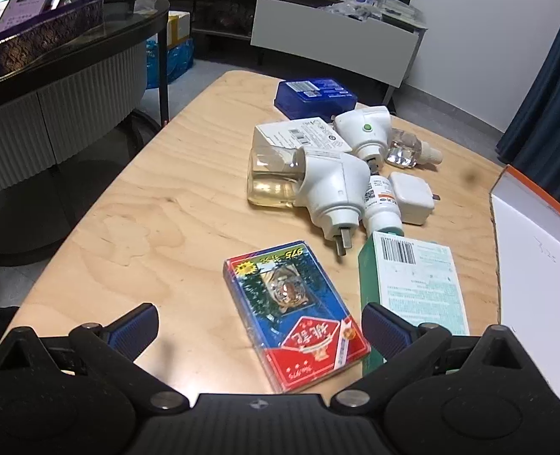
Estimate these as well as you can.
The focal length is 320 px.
3D dist the spot at (47,72) to the spot at (515,179):
23.4 inches
3D dist the spot at (174,41) to the spot at (431,55):
47.4 inches
3D dist the spot at (289,297) to the spot at (449,10):
63.3 inches
